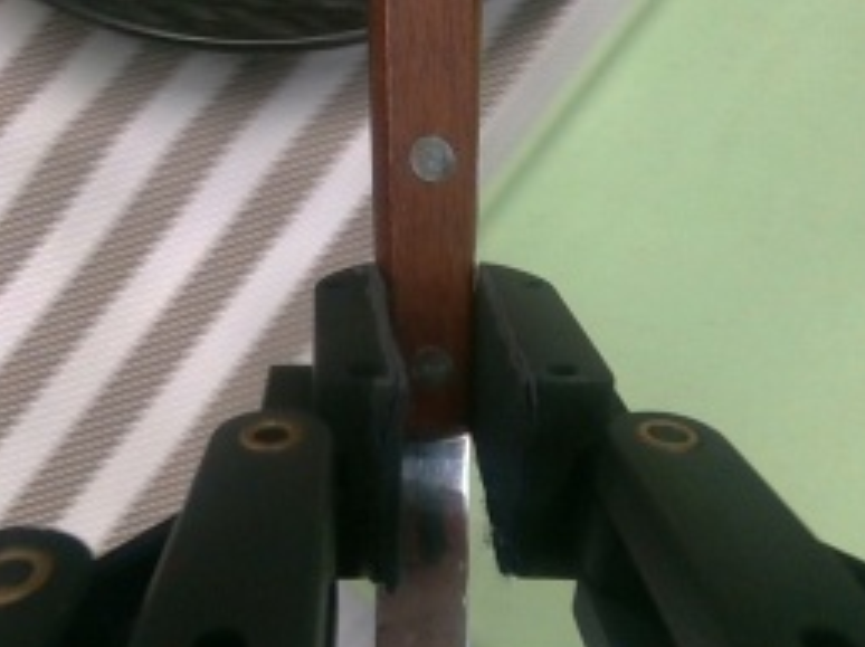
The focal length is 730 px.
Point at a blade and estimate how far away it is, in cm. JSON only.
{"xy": [420, 638], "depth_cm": 10.0}
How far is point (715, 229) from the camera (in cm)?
18.3
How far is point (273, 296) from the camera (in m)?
0.179
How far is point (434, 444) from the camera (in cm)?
10.2
